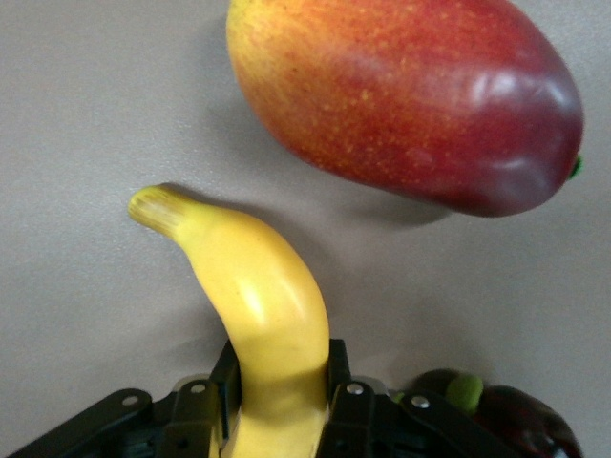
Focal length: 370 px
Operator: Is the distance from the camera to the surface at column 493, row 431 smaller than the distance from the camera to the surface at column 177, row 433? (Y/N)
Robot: N.
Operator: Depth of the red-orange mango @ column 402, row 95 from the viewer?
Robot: 3.8 inches.
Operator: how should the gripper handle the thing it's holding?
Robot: squeeze it only lightly so the fruit doesn't get dented or bruised.
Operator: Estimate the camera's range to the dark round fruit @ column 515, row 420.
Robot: 5.6 inches.
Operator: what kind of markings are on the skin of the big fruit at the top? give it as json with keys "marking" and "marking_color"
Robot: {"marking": "small speckles", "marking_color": "yellow"}
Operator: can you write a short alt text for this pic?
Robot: a black gripper holds a yellow banana on a gray surface, with a red and yellow mango above and a dark glossy item with a green bit at the lower right.
